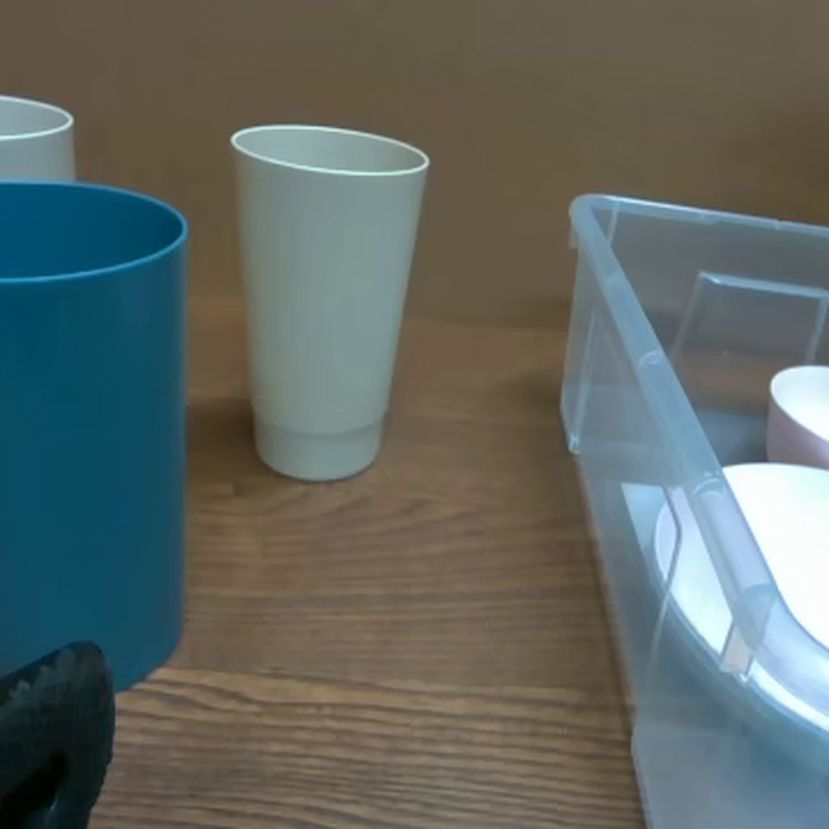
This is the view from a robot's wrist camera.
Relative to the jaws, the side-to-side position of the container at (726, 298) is 0.158 meters to the right.
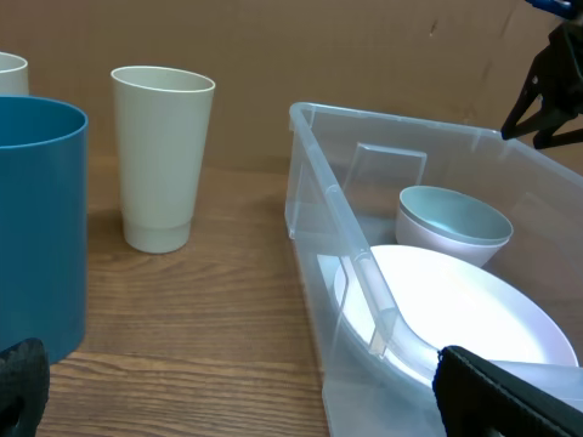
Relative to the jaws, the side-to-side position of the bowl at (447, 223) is 0.221 meters to the right.
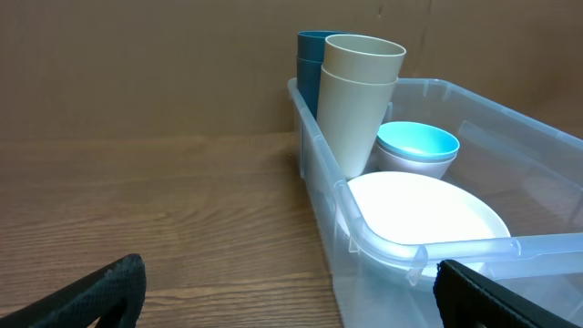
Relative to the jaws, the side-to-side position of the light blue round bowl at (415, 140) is 0.194 meters to the right.
